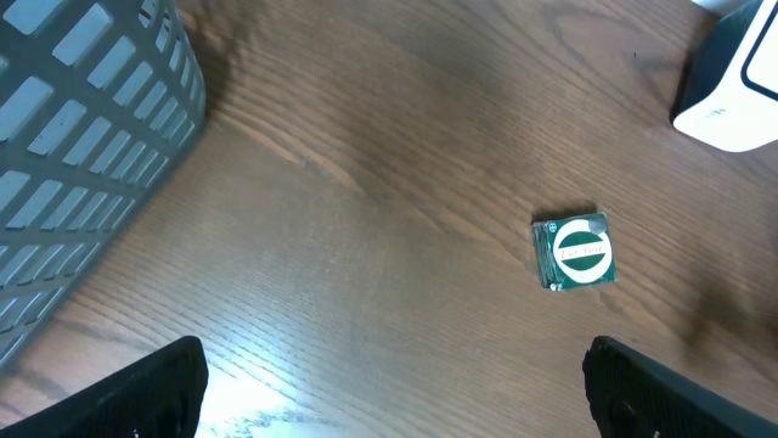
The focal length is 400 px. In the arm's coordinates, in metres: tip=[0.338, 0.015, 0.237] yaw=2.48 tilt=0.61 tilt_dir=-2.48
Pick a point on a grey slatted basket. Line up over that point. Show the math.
Grey slatted basket: at (103, 85)
Where the gripper would land: (339, 298)
Gap right in the picture ≈ -0.115 m
Gap up in the picture ≈ 0.102 m
Picture right, in the arm's axes = (cos(yaw), sin(yaw)) = (cos(2.48), sin(2.48)) = (-0.789, 0.614)
Picture up, in the arm's axes = (-sin(yaw), cos(yaw)) = (-0.614, -0.789)
Move = gap right × picture right + gap up × picture up = -0.115 × (-0.789, 0.614) + 0.102 × (-0.614, -0.789) = (0.028, -0.151) m
Goal = tip + move = (0.338, 0.015) + (0.028, -0.151) = (0.366, -0.136) m
Distance to move = √(0.028² + (-0.151)²) = 0.154 m
Lined up before the move (within 0.02 m)? 0.154 ≥ 0.02, so no
